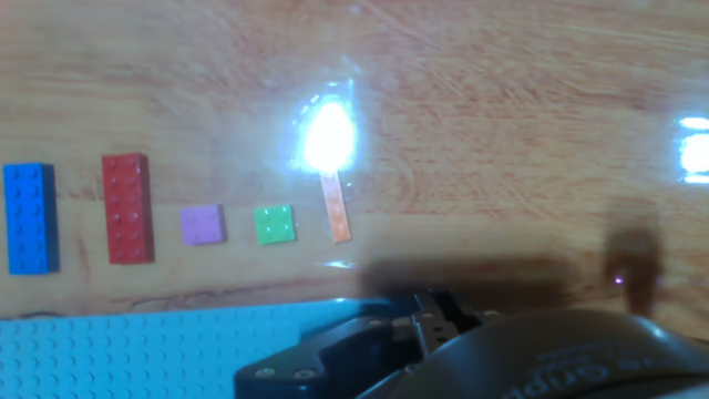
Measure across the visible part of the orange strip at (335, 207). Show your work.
True size ≈ 3.2 cm
Endpoints: (329, 173), (342, 242)
Size in pixels = √((342 - 329)² + (242 - 173)²) = 70 px
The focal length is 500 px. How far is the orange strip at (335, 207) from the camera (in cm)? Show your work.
Depth = focal length · true size / size in pixels = 500 · 3.2 / 70 = 22.9 cm
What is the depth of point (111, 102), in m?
0.23
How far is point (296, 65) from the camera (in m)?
0.23
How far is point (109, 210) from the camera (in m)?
0.22
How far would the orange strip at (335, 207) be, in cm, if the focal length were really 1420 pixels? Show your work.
Depth = focal length · true size / size in pixels = 1420 · 3.2 / 70 = 64.9 cm
